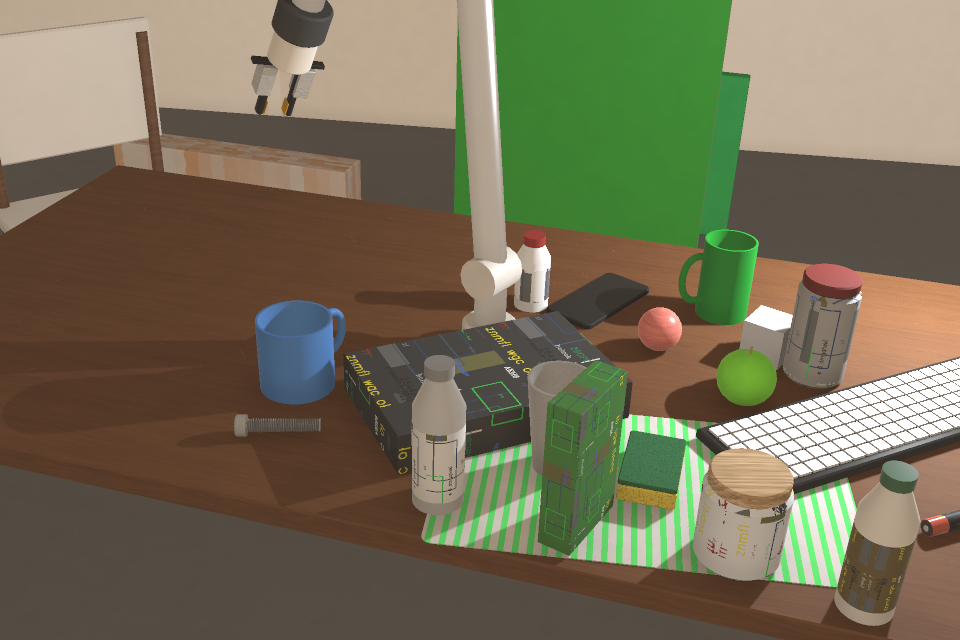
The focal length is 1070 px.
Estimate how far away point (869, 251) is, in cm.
352.4
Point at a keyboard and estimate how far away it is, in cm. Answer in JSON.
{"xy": [852, 425], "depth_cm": 122.9}
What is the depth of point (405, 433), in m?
1.130
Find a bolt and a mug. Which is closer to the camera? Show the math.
Bolt: at (273, 425), depth ≈ 119.9 cm
Mug: at (722, 277), depth ≈ 143.4 cm
Compare the depths: 119.9 < 143.4
Closer to the camera: bolt
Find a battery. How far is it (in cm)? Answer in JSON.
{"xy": [941, 524], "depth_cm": 108.1}
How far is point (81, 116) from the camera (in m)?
2.529
